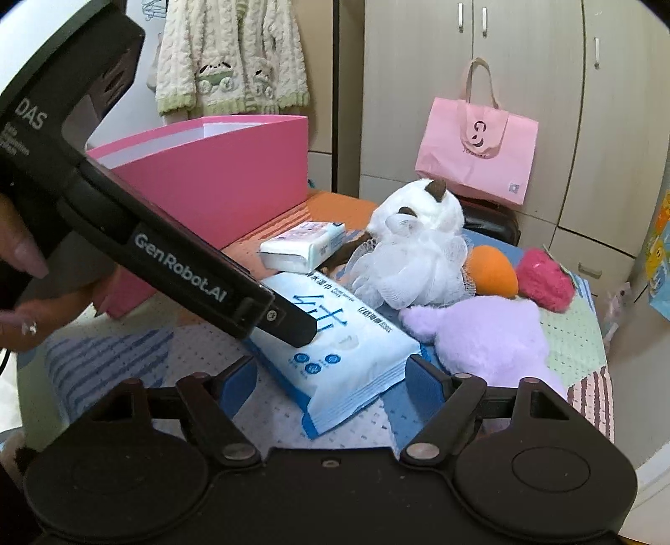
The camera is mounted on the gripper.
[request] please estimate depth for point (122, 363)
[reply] 167 mm
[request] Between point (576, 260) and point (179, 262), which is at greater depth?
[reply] point (576, 260)
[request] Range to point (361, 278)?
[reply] 210 mm
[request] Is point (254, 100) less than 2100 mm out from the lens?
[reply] yes
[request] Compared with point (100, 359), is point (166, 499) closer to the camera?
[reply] yes
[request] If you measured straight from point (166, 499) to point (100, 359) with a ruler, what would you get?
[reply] 181 mm
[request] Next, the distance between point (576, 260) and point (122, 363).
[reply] 1139 mm
